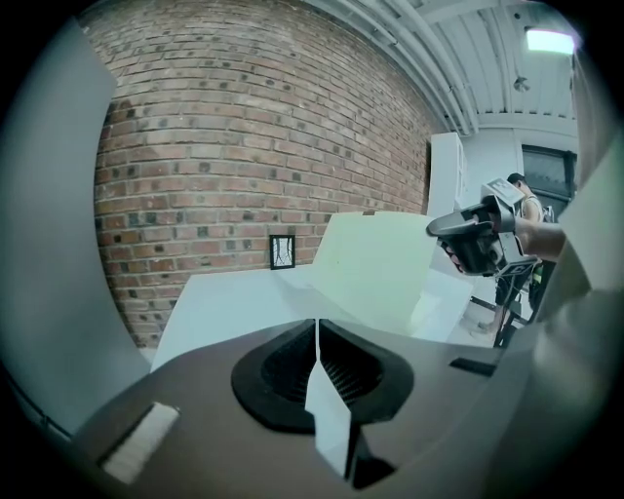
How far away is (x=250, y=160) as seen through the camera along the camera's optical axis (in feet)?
1.620

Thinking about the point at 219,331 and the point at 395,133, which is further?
the point at 395,133

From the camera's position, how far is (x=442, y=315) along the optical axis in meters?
0.366

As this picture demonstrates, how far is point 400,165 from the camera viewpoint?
3.106 ft

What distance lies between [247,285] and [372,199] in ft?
2.756

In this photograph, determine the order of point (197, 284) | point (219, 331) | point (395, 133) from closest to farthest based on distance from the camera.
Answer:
point (219, 331), point (197, 284), point (395, 133)

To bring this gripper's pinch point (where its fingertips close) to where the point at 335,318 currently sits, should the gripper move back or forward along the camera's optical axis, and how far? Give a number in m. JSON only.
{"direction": "forward", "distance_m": 0.256}

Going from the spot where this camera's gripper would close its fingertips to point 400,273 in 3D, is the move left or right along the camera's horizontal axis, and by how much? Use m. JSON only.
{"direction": "right", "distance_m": 0.138}

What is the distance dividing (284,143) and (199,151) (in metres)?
0.330

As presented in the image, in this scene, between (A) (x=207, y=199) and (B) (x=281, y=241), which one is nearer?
(A) (x=207, y=199)

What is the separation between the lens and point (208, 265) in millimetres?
511

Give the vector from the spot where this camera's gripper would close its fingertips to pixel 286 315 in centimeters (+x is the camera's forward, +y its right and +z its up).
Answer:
(25.4, -8.3, -12.3)

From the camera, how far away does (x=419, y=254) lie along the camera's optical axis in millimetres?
218

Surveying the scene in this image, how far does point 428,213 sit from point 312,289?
4.549ft

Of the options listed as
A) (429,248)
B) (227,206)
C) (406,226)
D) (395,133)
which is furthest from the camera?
(395,133)

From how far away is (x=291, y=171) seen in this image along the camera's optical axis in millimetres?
586

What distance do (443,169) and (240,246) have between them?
171.7 centimetres

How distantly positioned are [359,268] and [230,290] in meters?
0.402

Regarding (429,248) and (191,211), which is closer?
(429,248)

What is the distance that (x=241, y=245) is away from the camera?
0.563 metres

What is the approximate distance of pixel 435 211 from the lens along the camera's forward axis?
3.764 ft

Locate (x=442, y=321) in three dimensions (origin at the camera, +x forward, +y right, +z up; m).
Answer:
(0.340, 0.385, -0.223)

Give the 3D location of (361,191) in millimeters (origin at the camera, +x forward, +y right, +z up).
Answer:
(811, 268, 328)

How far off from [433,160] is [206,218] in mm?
1813

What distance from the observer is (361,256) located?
0.970ft

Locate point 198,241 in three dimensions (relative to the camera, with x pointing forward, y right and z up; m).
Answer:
(0.474, -0.438, 0.025)

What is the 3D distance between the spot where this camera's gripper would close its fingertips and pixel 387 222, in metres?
0.237
